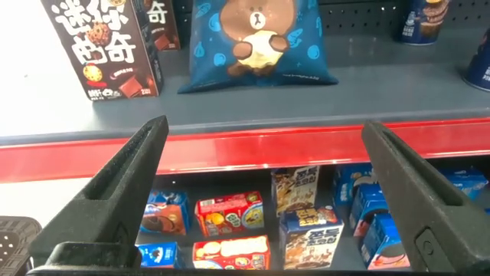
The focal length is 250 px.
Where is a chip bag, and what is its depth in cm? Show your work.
Location: (260, 42)
Edge pixels: (189, 46), (322, 38)
Size in the image = √((322 − 189)² + (46 − 38)²) = 133 px
Physical size ≈ 16.0 cm
Distance = focal length × physical size ÷ size in the image = 250 × 16.0 ÷ 133 = 30.1 cm
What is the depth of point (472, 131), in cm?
27.1
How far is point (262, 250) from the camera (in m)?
0.50
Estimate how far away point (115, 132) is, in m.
0.27
